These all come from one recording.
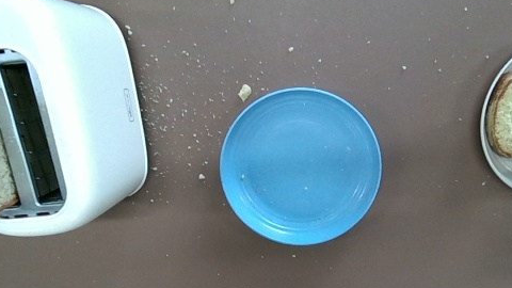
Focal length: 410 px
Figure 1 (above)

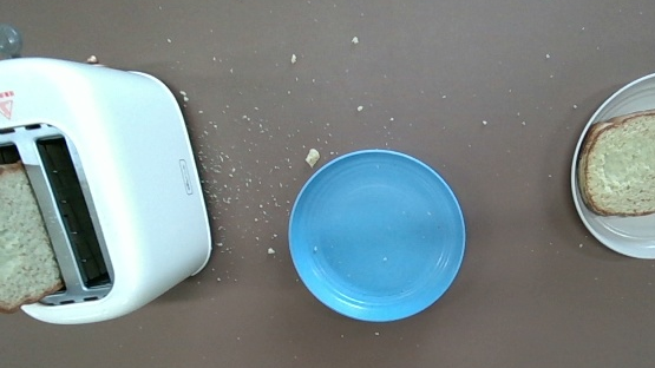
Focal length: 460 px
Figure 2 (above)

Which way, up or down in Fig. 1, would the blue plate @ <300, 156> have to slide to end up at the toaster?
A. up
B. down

A

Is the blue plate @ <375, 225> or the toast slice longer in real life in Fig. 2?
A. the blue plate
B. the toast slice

A

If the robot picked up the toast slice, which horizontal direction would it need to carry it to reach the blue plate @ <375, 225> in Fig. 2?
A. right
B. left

B

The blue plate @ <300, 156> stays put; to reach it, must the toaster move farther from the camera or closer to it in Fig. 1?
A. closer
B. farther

B

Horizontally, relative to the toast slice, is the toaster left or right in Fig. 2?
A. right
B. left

B

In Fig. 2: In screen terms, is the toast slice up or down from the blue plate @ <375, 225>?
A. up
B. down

A

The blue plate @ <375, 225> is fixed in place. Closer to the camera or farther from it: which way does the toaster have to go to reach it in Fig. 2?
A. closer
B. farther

B

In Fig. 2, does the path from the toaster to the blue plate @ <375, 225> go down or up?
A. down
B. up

A

